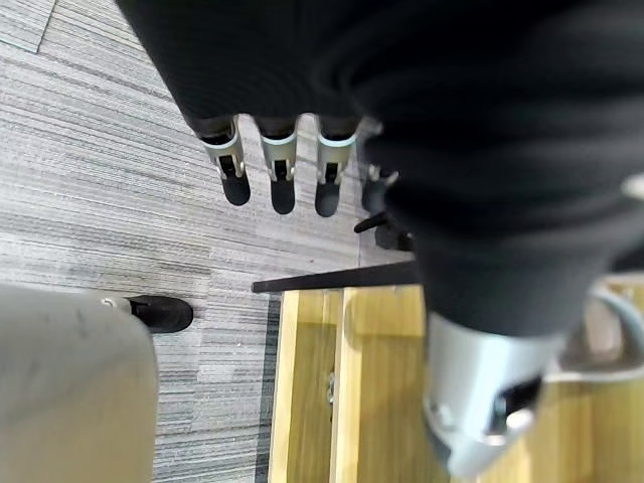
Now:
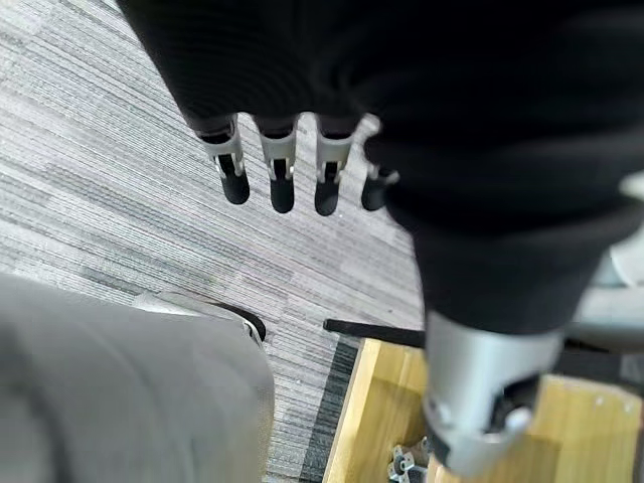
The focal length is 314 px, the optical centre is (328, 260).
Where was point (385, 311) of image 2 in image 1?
[308, 262]
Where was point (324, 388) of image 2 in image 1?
[265, 344]
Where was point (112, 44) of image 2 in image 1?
out of view
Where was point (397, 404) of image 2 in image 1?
[325, 339]
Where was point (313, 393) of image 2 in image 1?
[255, 351]
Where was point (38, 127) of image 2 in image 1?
out of view
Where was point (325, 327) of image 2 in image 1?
[253, 290]
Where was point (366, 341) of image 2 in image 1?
[286, 293]
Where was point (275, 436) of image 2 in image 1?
[228, 396]
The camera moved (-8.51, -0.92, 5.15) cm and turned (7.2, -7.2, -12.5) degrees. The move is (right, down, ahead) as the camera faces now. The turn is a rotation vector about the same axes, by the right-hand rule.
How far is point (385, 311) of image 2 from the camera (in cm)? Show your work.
Match in image 1: (308, 262)
Lens distortion: small
Corrected for the turn = (308, 262) rotated by (-7.2, 7.2, 12.5) degrees = (343, 301)
Disparity in x = 343 - 385 = -42 px
Pixels from centre = 343 - 328 = 15 px
Depth = (focal length * move right - pixels from centre * move ahead) / disparity = (314 * (-8.51) - 15 * 5.15) / (-42) = (-2672.14 - 77.25) / (-42) = -2749.39 / (-42) = 65.5 cm
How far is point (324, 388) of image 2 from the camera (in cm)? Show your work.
Match in image 1: (265, 344)
Lens distortion: small
Corrected for the turn = (265, 344) rotated by (-7.2, 7.2, 12.5) degrees = (282, 373)
Disparity in x = 282 - 324 = -42 px
Pixels from centre = 282 - 328 = -46 px
Depth = (focal length * move right - pixels from centre * move ahead) / disparity = (314 * (-8.51) - (-46) * 5.15) / (-42) = (-2672.14 - (-236.9)) / (-42) = -2435.24 / (-42) = 58.0 cm
